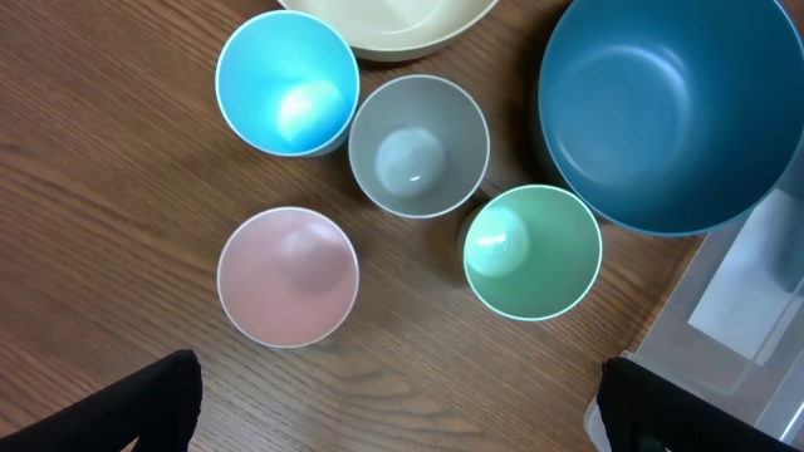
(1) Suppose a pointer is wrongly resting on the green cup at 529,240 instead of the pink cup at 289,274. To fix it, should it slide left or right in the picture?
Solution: left
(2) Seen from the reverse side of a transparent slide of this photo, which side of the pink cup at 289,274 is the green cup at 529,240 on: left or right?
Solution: left
